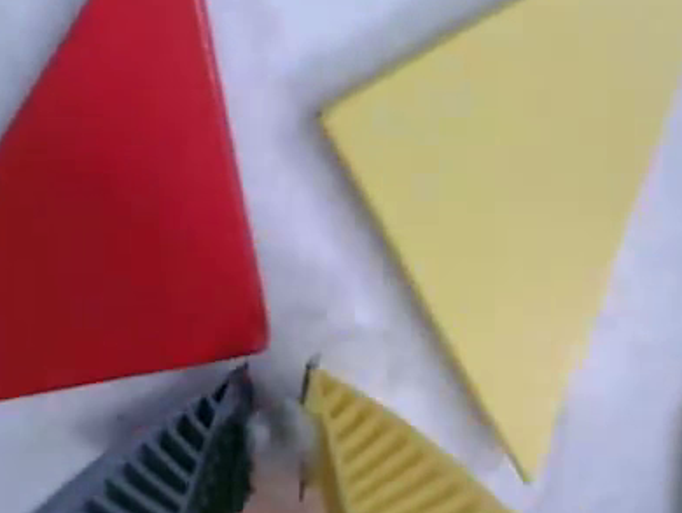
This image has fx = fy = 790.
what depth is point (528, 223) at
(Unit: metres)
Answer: ~0.11 m
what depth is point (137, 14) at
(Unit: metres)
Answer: ~0.10 m
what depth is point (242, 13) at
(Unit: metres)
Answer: ~0.11 m
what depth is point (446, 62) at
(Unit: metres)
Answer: ~0.11 m
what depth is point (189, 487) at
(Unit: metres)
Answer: ~0.10 m
